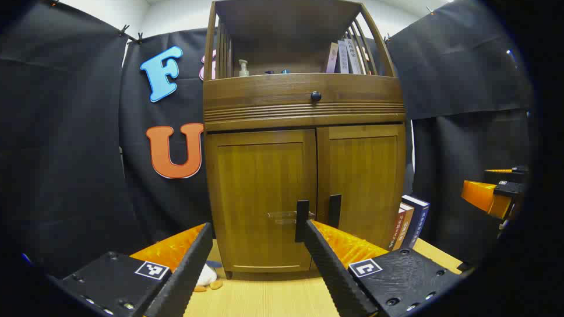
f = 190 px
**how far is it the brown wooden shoe cabinet at x=303, y=106 to pixel x=260, y=111
(Unit: inches)**
About 4.1 in.

**distance from camera to the brown wooden shoe cabinet at x=303, y=106, in inches?**
About 16.8 in.

**Which one is farther, camera-wise: pixel x=275, y=141 or pixel x=200, y=23?**
Pixel x=200, y=23.

**closer one? pixel x=116, y=70 / pixel x=390, y=96**
Pixel x=390, y=96.

**Quick check: how far is pixel x=164, y=165 from pixel x=116, y=70, in inches?**
About 24.7 in.

